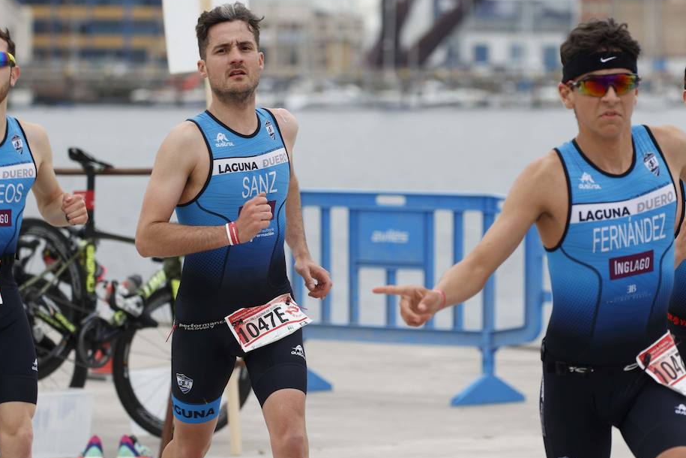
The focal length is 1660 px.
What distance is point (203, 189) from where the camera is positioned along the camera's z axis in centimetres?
595

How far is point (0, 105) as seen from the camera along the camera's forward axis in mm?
6548

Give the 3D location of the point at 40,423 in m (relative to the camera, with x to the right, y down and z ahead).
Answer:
(-1.62, 1.04, 8.90)

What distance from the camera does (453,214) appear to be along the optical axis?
1154 cm

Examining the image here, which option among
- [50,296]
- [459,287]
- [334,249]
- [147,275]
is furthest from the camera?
[334,249]

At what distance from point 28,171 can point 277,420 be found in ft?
5.18

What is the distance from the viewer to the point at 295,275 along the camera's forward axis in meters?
12.0

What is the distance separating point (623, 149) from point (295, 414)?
1.61 m

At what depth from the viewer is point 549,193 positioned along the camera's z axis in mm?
4751

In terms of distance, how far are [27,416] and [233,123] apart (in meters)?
1.34

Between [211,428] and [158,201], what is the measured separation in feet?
2.83

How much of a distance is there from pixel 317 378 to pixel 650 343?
21.9 ft

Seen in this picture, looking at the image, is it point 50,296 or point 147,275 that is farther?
point 147,275

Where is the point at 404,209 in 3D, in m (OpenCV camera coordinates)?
(0.43, -0.14, 11.45)

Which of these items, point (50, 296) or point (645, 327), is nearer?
point (645, 327)

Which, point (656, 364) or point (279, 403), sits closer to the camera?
point (656, 364)

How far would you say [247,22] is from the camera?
6101 millimetres

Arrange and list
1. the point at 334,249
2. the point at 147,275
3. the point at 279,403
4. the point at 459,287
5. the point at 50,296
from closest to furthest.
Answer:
the point at 459,287, the point at 279,403, the point at 50,296, the point at 147,275, the point at 334,249

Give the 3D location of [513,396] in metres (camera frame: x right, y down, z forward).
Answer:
(1.13, 1.12, 10.99)

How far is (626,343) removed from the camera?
4.87 metres

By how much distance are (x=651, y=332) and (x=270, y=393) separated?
152 cm

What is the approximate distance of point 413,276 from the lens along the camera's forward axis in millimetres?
21260

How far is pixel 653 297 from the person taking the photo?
4.90 meters
